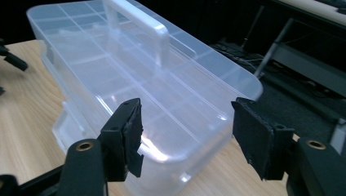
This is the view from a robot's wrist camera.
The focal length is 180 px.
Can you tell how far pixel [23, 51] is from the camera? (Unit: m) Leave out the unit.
0.45
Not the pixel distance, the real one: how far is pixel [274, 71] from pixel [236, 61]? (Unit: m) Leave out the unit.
0.41
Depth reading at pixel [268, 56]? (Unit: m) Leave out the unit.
1.47
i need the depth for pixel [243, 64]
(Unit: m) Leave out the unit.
1.81
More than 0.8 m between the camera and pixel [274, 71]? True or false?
true
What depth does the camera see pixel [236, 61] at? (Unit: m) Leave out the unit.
1.82
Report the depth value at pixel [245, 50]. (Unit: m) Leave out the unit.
2.00
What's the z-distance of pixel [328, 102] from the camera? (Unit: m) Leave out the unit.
1.61
